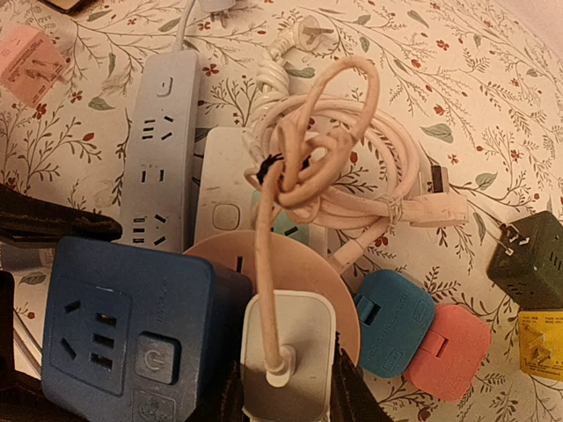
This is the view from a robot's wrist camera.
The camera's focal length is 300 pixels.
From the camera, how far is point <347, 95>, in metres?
approx. 0.234 m
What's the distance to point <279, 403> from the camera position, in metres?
approx. 0.075 m
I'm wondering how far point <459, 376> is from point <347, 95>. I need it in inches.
approx. 9.3 in
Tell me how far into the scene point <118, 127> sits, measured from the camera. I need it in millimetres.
approx. 215 mm
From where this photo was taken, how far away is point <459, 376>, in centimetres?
approx. 16.5 cm
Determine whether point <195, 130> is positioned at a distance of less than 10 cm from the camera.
no
